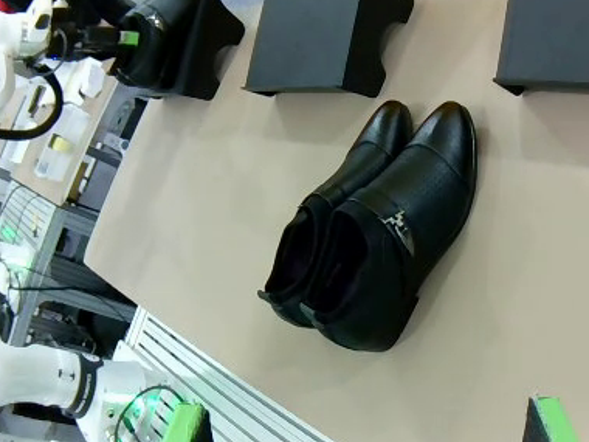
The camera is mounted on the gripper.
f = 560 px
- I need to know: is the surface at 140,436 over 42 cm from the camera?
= Yes.
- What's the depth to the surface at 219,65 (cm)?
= 104.2
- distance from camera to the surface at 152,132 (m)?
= 1.156
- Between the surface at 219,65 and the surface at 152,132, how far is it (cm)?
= 22.0
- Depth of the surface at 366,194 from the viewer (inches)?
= 20.4
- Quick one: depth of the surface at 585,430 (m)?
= 0.380
